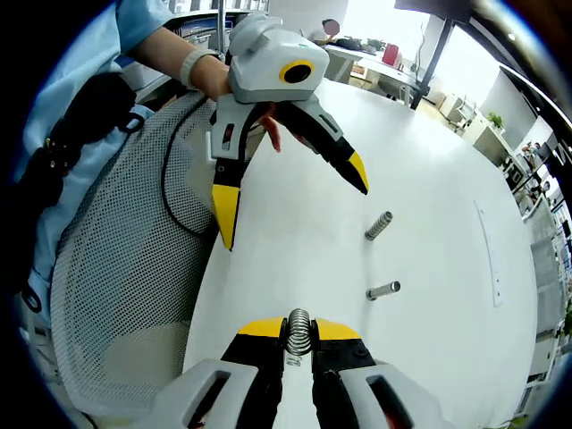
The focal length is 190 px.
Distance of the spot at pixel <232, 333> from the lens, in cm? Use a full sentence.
Looking through the camera, the spot at pixel <232, 333> is about 18.6 centimetres away.
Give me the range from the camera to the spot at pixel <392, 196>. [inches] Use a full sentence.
The spot at pixel <392, 196> has a depth from the camera of 11.9 inches.
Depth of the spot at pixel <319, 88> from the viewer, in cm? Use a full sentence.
Along the camera's viewing axis, the spot at pixel <319, 88> is 49.6 centimetres out.
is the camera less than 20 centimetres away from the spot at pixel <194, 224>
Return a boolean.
False
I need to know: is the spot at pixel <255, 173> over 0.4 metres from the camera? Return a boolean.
False
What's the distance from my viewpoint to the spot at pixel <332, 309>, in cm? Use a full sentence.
The spot at pixel <332, 309> has a depth from the camera of 21.0 centimetres.
